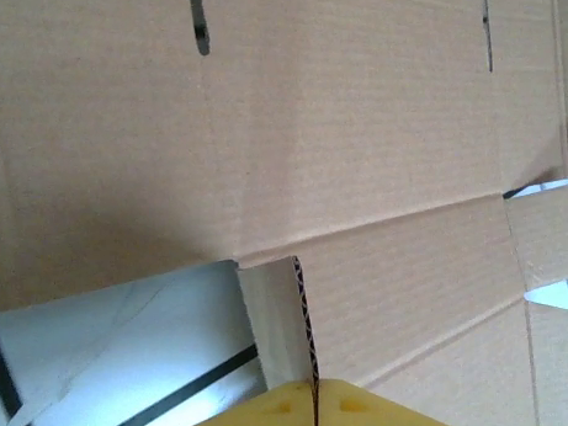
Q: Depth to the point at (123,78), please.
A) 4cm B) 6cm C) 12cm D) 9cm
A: C
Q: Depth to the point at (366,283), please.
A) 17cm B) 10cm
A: A
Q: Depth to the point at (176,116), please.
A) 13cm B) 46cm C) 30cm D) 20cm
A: A
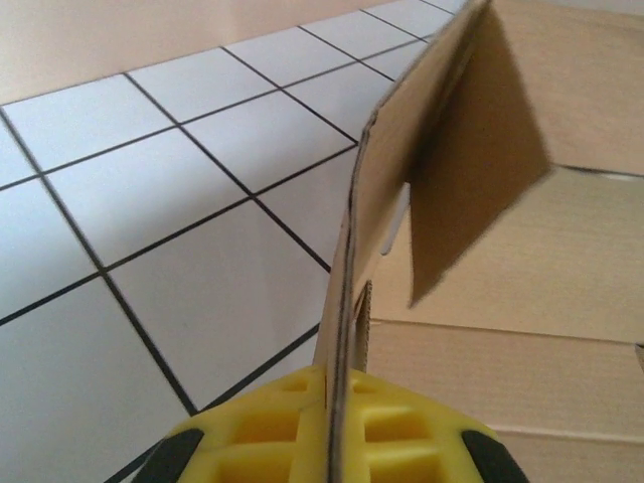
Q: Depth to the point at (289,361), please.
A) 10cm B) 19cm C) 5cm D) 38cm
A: B
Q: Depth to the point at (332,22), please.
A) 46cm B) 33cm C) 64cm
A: A
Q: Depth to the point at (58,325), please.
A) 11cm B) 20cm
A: B
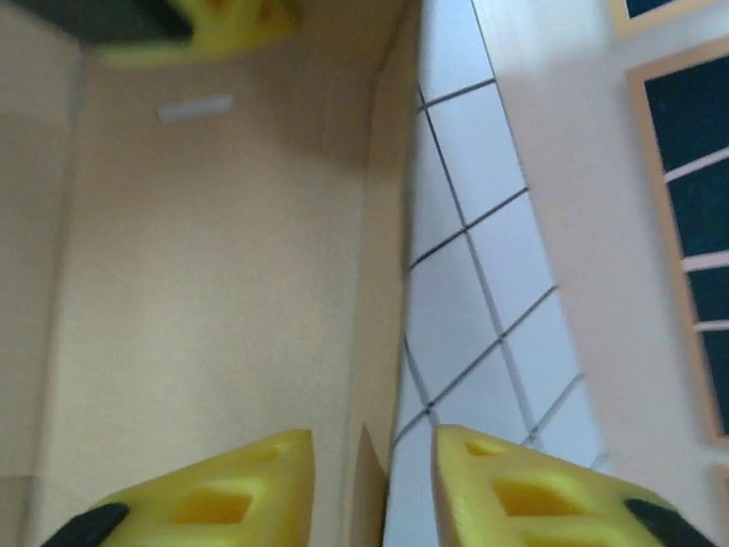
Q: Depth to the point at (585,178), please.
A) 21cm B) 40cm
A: B
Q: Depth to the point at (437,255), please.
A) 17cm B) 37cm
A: B
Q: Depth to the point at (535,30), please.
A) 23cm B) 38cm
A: B
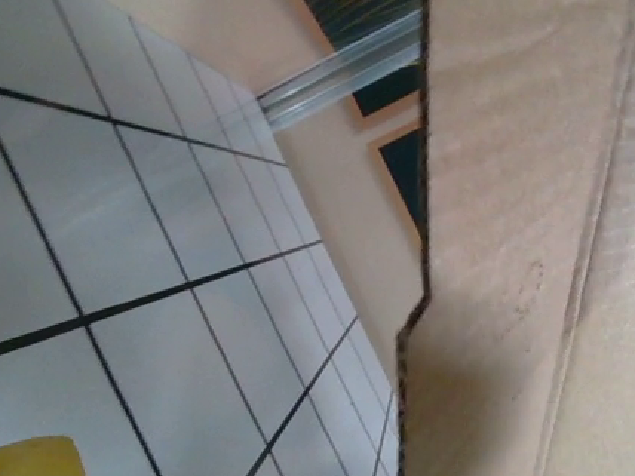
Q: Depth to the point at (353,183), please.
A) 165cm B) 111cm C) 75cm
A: C
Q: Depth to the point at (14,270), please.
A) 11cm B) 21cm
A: B
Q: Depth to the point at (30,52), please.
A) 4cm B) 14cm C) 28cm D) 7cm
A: C
